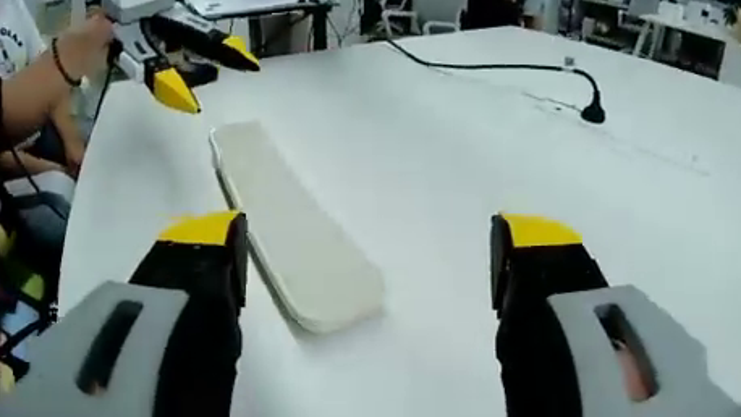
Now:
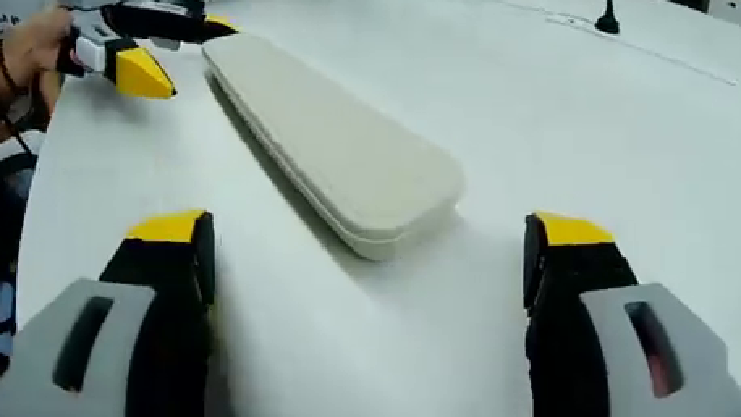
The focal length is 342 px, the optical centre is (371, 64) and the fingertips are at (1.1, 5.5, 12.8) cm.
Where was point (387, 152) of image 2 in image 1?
[326, 260]
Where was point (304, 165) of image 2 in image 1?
[267, 260]
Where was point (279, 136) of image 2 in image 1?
[252, 227]
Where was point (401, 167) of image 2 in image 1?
[333, 273]
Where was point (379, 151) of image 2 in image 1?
[321, 257]
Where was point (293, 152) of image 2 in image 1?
[260, 248]
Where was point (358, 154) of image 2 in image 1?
[305, 258]
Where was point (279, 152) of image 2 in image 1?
[252, 239]
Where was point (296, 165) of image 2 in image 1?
[262, 255]
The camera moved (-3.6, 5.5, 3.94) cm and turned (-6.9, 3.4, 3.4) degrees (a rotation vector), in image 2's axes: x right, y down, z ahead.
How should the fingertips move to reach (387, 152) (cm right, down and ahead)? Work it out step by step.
Same point in image 1: (326, 260)
Lens distortion: large, but it mostly cancels out here
Corrected for the turn = (326, 260) rotated by (6.9, -3.4, -3.4) degrees = (318, 213)
Parallax in x = 318 - 387 = -69 px
Pixels from centre = 318 - 371 = -53 px
Depth = (focal length * move right - pixels from centre * move ahead) / parallax = (342 * (-3.6) - (-53) * 3.94) / (-69) = (-1231.2 - (-208.82)) / (-69) = -1022.38 / (-69) = 14.8 cm
Right of the camera = (x - centre x) * depth / focal length = (387 - 371) * 14.8 / 342 = 0.7 cm
Down from the camera = (y - centre y) * depth / focal length = (152 - 64) * 14.8 / 342 = 3.8 cm
From the fingertips = (right, down, depth) - fingertips = (0.7, 3.8, 14.8) - (1.1, 5.5, 12.8) = (-0.4, -1.7, 2.0) cm
Between the fingers? no
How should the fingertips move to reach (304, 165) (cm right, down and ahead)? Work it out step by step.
Same point in image 1: (267, 260)
Lens distortion: too large to triangulate
Depth ≈ 13.3 cm
Right of the camera ≈ -2.7 cm
Down from the camera ≈ 4.1 cm
From the fingertips = (right, down, depth) - fingertips = (-2.7, 4.1, 13.3) - (1.1, 5.5, 12.8) = (-3.8, -1.4, 0.5) cm
Between the fingers? maybe
